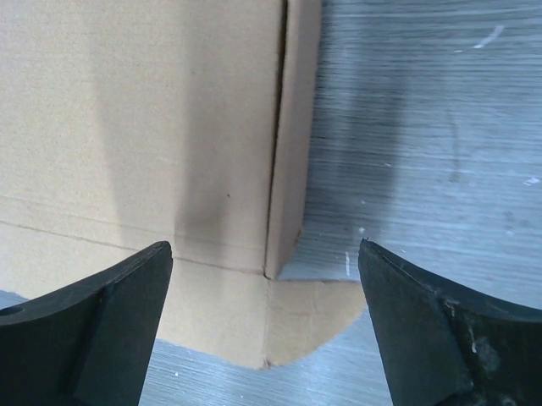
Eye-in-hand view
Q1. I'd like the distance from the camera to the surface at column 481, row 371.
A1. 0.065 meters.

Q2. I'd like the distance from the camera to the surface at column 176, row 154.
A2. 0.147 meters.

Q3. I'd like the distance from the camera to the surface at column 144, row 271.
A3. 0.118 meters.

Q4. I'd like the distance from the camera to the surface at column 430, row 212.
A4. 0.183 meters.

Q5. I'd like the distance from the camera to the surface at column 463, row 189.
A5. 0.174 meters.

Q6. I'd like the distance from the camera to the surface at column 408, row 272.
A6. 0.102 meters.

